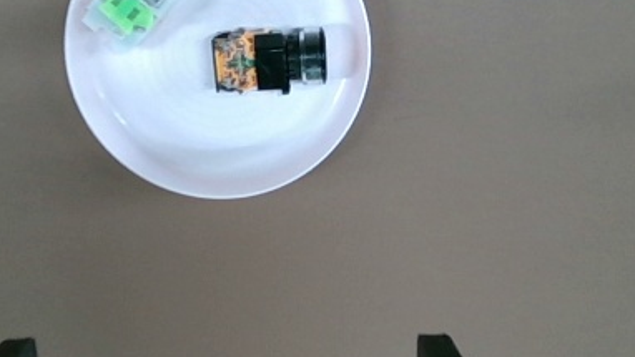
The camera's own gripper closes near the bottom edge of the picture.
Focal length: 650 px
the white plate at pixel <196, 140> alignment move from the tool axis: Left by 34 mm, up by 13 mm.
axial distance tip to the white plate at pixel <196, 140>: 257 mm.
